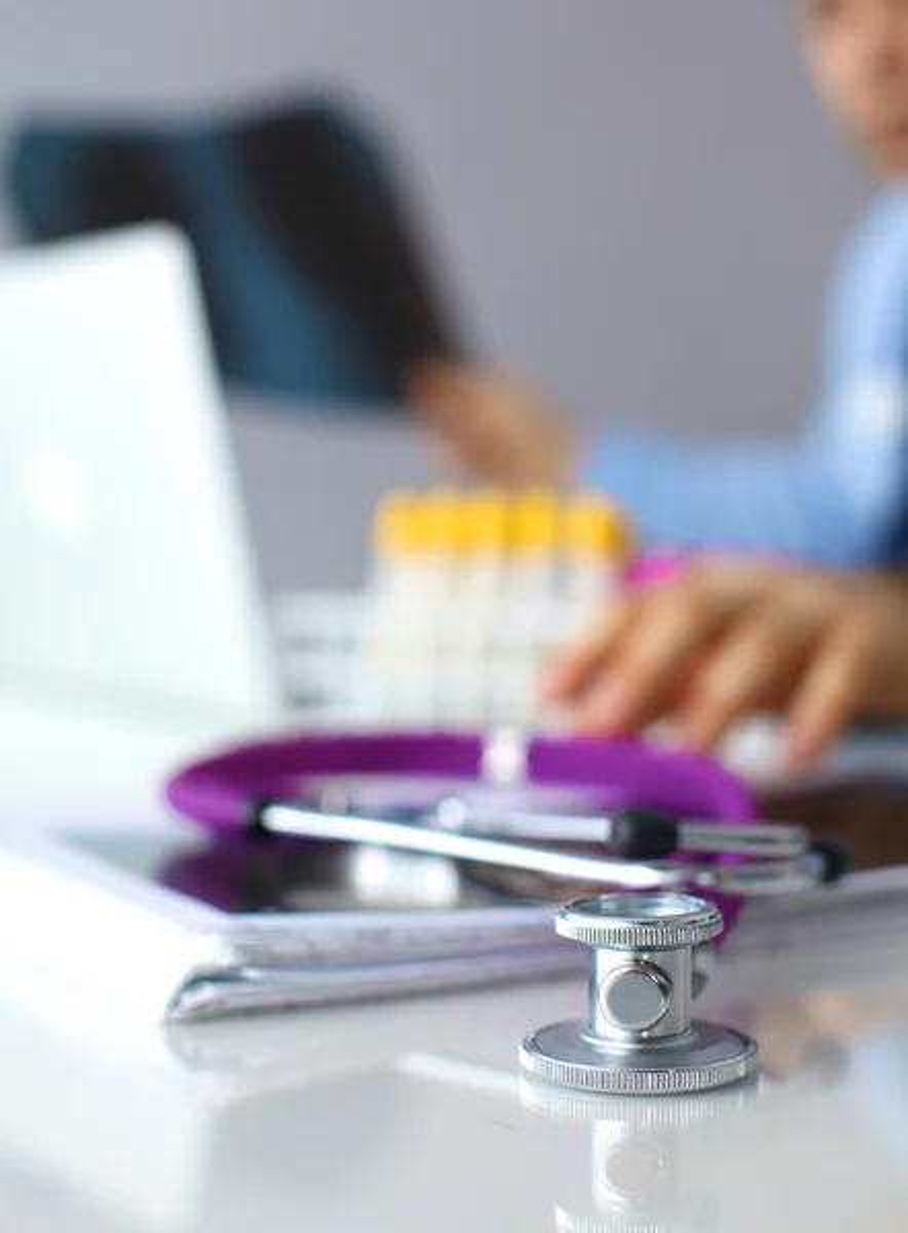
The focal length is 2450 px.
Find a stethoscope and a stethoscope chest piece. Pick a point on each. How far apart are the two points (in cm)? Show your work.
Stethoscope: at (512, 810), depth ≈ 59.7 cm
Stethoscope chest piece: at (639, 1003), depth ≈ 45.8 cm
Offset in the image plane ≈ 3.2 cm
Depth offset = 59.7 - 45.8 = 13.9 cm
Total distance = sqrt(offset in the image plane^2 + depth offset^2) = sqrt(3.2^2 + 13.9^2) = 14.3 cm
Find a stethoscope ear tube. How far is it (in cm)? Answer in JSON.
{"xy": [555, 857], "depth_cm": 50.5}
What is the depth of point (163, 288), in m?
0.866
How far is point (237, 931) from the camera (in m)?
0.496
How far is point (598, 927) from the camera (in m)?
0.450
